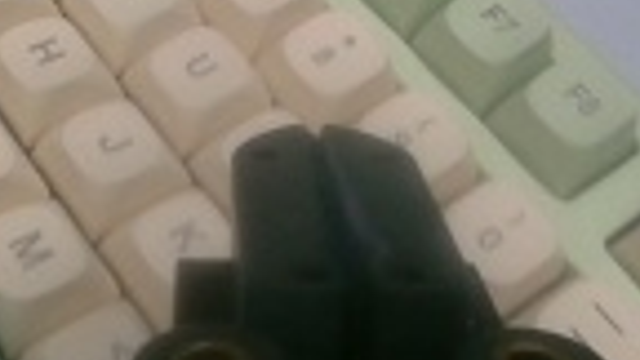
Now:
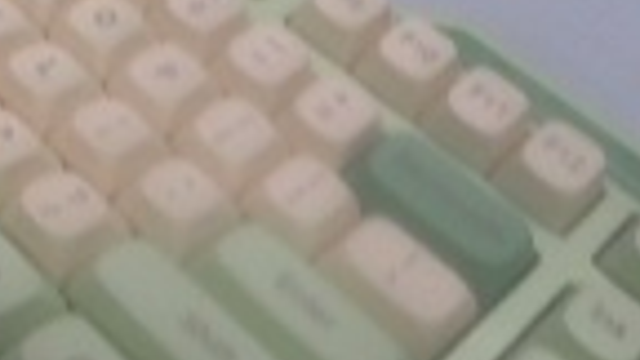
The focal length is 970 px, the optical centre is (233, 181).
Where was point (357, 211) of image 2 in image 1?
out of view
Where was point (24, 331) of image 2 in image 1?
out of view
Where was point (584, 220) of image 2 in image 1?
out of view
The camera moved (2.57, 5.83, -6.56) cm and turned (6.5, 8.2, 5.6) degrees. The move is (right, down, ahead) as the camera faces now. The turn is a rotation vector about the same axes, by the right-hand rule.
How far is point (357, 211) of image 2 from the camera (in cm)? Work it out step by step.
In image 1: out of view, so can't triangulate
Depth ≈ 18.2 cm
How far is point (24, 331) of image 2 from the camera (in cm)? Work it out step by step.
In image 1: out of view, so can't triangulate
Depth ≈ 15.3 cm
